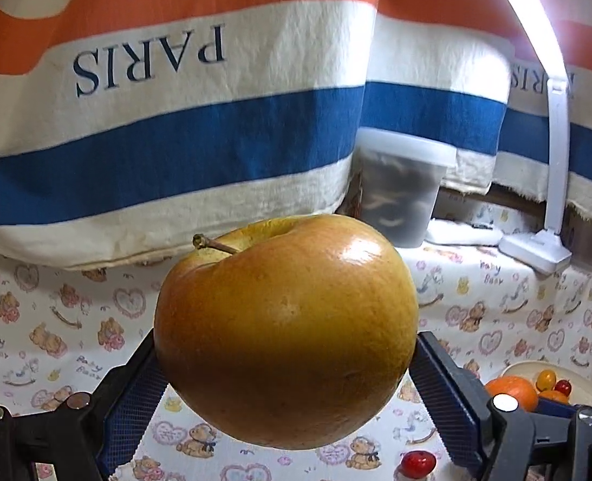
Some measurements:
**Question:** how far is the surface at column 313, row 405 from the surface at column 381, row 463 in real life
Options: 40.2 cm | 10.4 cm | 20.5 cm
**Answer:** 20.5 cm

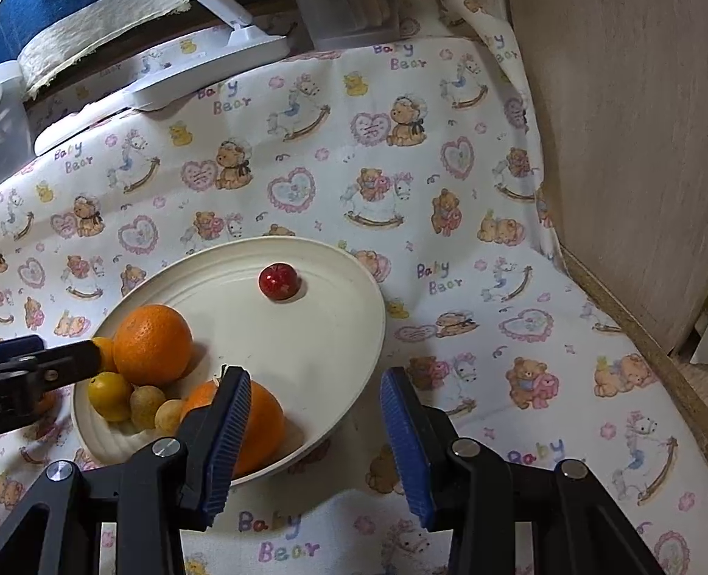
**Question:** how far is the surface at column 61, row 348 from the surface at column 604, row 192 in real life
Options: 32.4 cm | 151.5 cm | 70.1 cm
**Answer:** 32.4 cm

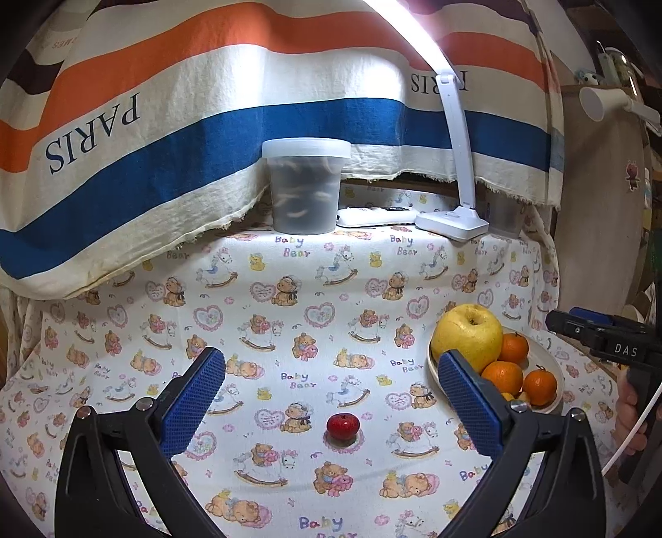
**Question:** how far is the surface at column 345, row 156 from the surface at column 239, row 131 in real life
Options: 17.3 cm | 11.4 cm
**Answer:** 11.4 cm

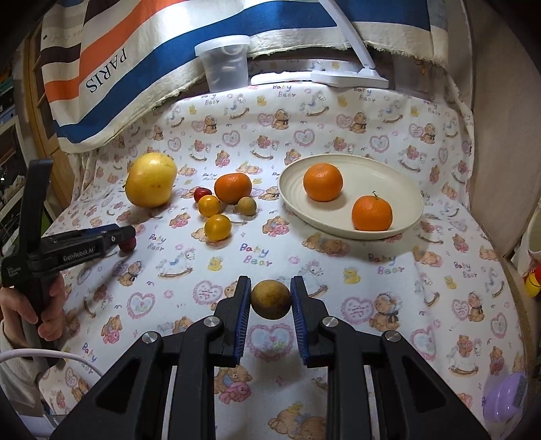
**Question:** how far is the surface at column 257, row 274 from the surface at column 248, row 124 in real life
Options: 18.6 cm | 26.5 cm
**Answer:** 26.5 cm

